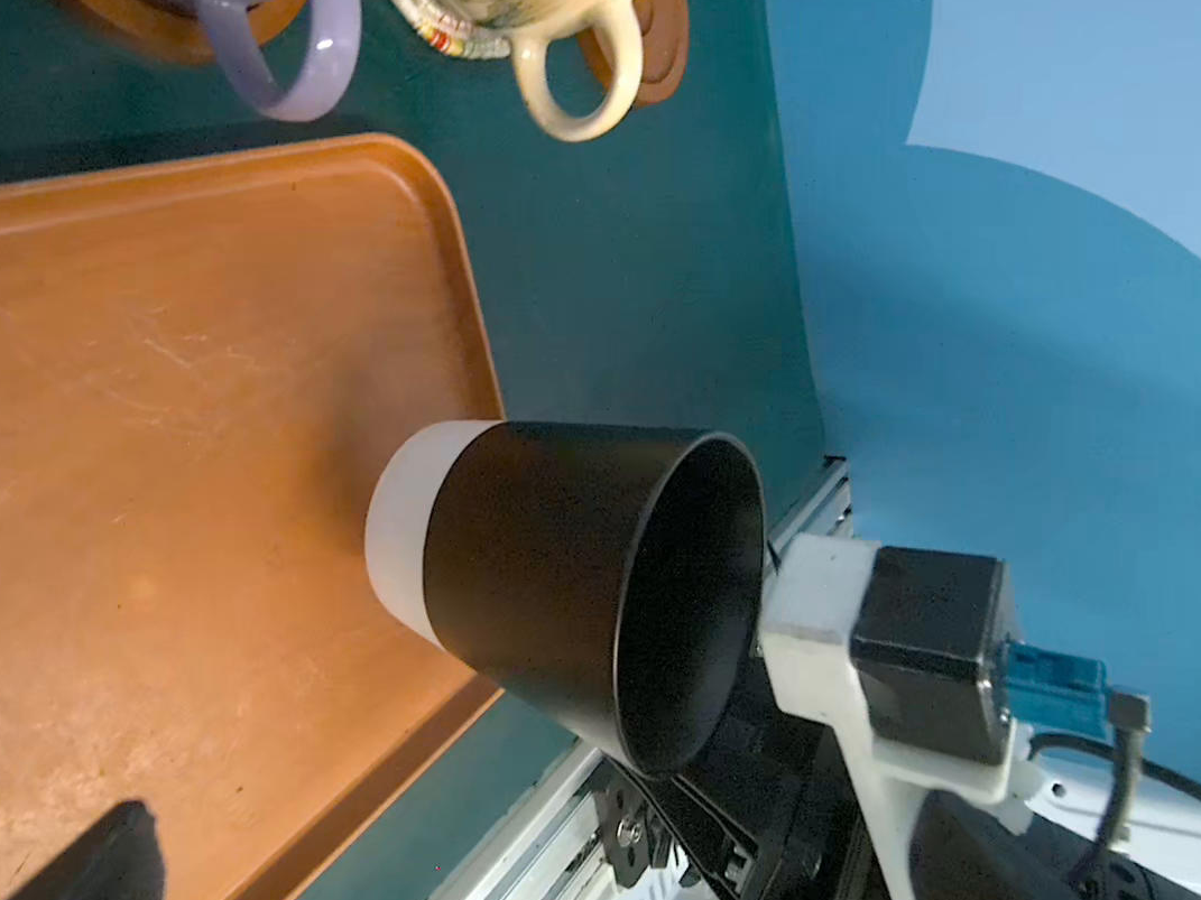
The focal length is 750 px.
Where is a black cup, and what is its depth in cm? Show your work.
Pixel: (555, 575)
Edge pixels: (496, 684), (660, 427)
Span in pixels = √((660 - 496)² + (684 - 427)²) = 305 px
Real span ≈ 8.4 cm
Depth = focal length × real span / span in pixels = 750 × 8.4 / 305 = 20.7 cm
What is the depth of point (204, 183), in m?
0.234
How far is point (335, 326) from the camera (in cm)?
27.1
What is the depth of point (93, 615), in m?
0.212
